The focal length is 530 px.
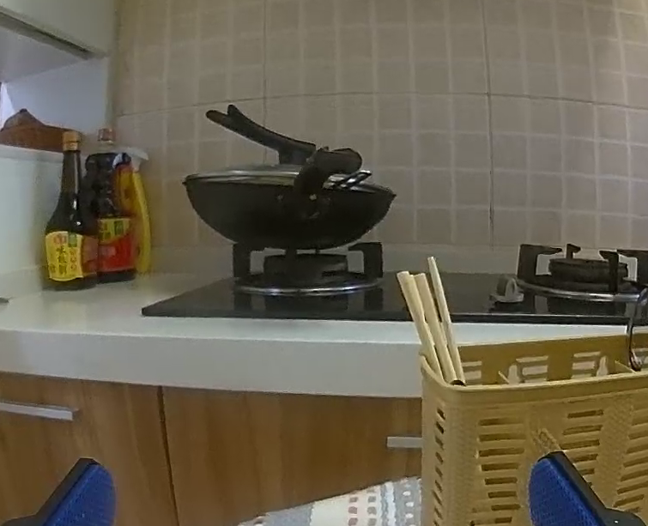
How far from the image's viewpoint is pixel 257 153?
42.03 inches

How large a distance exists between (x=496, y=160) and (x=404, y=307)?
54.6 centimetres

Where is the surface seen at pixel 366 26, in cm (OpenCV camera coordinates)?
(8.6, -49.0, 101.3)

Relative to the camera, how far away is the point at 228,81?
106.5 centimetres

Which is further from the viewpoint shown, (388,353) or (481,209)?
(481,209)

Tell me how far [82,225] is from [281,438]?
21.98 inches

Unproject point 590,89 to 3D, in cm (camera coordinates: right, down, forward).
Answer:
(54.5, -36.9, 95.3)

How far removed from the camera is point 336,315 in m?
0.550

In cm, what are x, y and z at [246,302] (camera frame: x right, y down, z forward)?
(-9.3, 4.7, 63.5)

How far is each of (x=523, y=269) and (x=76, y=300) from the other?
666 millimetres

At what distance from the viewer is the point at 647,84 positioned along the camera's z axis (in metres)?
0.930

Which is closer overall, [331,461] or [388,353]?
[388,353]

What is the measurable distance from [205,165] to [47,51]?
1.458ft

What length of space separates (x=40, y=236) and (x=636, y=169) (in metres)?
1.172

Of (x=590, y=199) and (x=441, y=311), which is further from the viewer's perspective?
(x=590, y=199)

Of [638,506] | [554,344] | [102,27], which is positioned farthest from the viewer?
[102,27]

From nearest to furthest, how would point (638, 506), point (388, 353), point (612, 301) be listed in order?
point (638, 506) < point (388, 353) < point (612, 301)

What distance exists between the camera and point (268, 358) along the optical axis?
46.7 centimetres

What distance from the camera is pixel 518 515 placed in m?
0.239

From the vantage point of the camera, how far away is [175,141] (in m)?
1.093

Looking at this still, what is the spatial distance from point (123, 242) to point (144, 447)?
0.521 m

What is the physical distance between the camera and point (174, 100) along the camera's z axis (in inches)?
42.72

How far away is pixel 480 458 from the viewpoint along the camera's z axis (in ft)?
0.772
